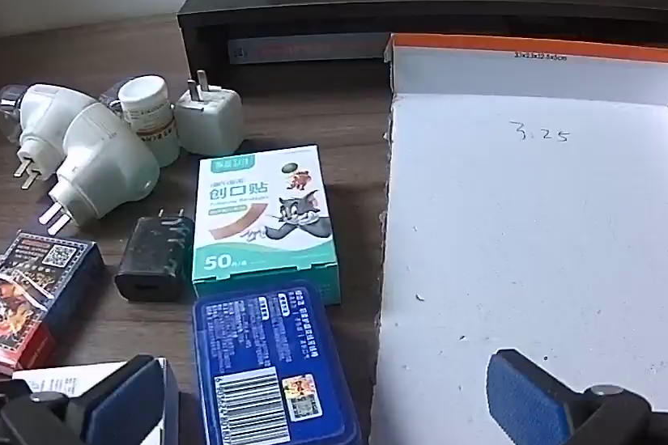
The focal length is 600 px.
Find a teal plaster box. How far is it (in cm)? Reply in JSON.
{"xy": [268, 216], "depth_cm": 30.6}
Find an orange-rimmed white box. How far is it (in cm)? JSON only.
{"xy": [603, 233], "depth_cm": 31.8}
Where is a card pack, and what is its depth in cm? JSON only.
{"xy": [22, 301], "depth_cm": 28.7}
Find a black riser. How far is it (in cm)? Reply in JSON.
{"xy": [467, 14], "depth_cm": 40.5}
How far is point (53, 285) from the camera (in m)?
0.294
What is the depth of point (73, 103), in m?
0.387
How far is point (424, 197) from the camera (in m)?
0.354
